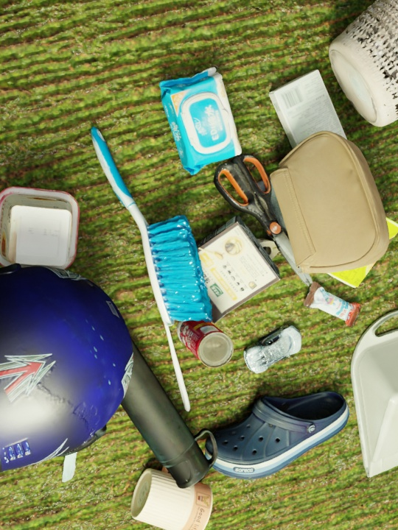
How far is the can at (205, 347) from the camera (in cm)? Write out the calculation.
Edge pixels: (179, 322), (224, 364)
Actual size across the view ≈ 9.2 cm
Apparent size = √((224 - 179)² + (364 - 322)²) = 62 px
Focal length ≈ 680 px
Depth = focal length · actual size / apparent size = 680 · 9.2 / 62 = 100.9 cm
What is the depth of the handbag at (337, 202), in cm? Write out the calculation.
Edge pixels: (308, 137), (352, 269)
Actual size across the view ≈ 20.7 cm
Apparent size = √((352 - 308)² + (269 - 137)²) = 139 px
Depth = focal length · actual size / apparent size = 680 · 20.7 / 139 = 101.3 cm
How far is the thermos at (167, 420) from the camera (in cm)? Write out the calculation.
Edge pixels: (132, 354), (207, 472)
Actual size across the view ≈ 21.1 cm
Apparent size = √((207 - 132)² + (472 - 354)²) = 140 px
Depth = focal length · actual size / apparent size = 680 · 21.1 / 140 = 102.5 cm
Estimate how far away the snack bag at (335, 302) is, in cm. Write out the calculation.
Edge pixels: (308, 292), (357, 315)
Actual size across the view ≈ 9.1 cm
Apparent size = √((357 - 308)² + (315 - 292)²) = 54 px
Depth = focal length · actual size / apparent size = 680 · 9.1 / 54 = 114.6 cm
